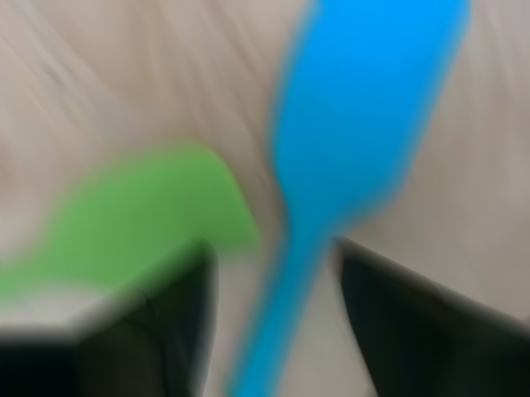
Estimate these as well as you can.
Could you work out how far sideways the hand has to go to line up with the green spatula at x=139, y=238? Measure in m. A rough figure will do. 0.04m left.
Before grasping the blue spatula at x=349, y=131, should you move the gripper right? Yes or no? Yes
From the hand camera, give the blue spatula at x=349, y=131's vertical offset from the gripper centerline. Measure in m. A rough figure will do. 0.04m up relative to the gripper axis.
